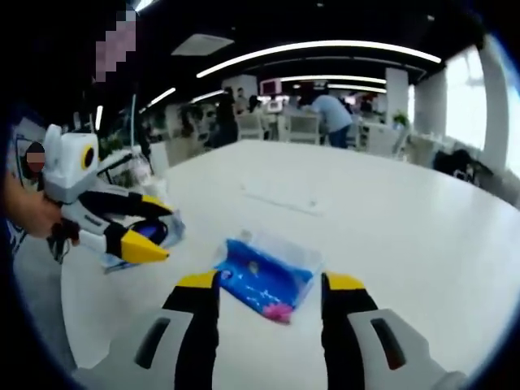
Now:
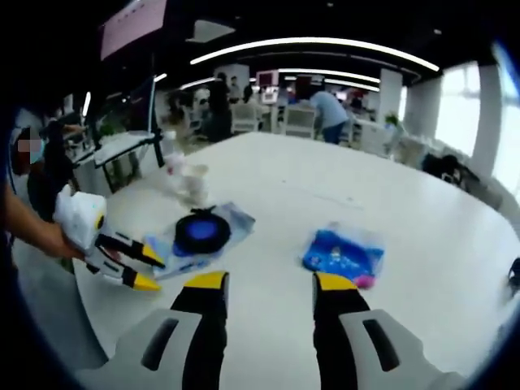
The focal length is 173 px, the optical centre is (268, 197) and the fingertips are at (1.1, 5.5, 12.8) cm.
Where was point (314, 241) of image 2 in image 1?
[226, 252]
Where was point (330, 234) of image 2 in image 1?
[241, 245]
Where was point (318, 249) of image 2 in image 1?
[233, 261]
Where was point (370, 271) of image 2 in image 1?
[293, 299]
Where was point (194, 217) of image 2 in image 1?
[143, 222]
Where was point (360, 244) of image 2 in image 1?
[282, 262]
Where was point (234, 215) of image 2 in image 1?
[174, 222]
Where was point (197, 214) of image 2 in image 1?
[148, 220]
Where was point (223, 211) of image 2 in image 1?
[168, 218]
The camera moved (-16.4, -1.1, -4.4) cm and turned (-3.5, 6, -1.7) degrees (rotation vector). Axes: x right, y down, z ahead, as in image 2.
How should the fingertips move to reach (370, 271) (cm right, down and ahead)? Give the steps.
Match in image 1: (293, 299)
Lens distortion: too large to triangulate
Estimated depth ≈ 22.9 cm
Right of the camera ≈ 17.0 cm
Down from the camera ≈ 12.2 cm
From the fingertips = (right, down, depth) - fingertips = (17.0, 12.2, 22.9) - (1.1, 5.5, 12.8) = (15.9, 6.7, 10.1) cm
Would the fingertips close on that exact spot? no
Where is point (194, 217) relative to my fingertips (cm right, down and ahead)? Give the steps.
Match in image 1: (143, 222)
Lens distortion: too large to triangulate
Estimated depth ≈ 33.7 cm
Right of the camera ≈ -15.4 cm
Down from the camera ≈ 4.1 cm
From the fingertips = (right, down, depth) - fingertips = (-15.4, 4.1, 33.7) - (1.1, 5.5, 12.8) = (-16.5, -1.4, 20.9) cm
Would the fingertips close on that exact spot? no
